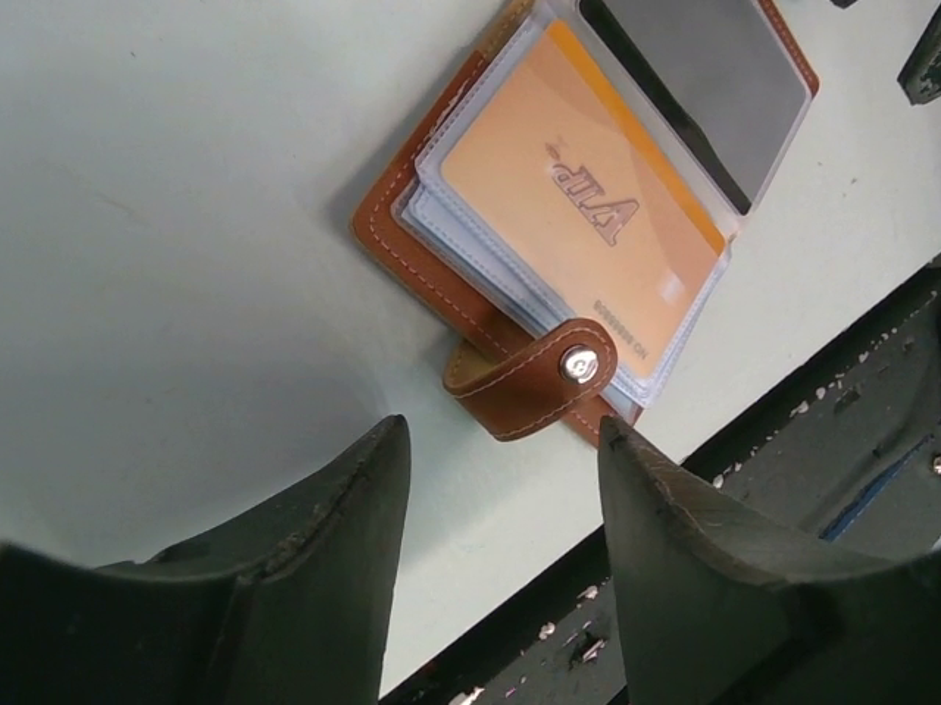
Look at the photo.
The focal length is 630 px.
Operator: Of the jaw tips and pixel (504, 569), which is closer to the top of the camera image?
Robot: the jaw tips
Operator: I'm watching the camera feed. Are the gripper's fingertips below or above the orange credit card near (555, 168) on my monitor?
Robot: below
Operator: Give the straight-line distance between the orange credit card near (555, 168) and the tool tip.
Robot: 2.6 inches
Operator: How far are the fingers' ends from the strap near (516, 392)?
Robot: 0.4 inches
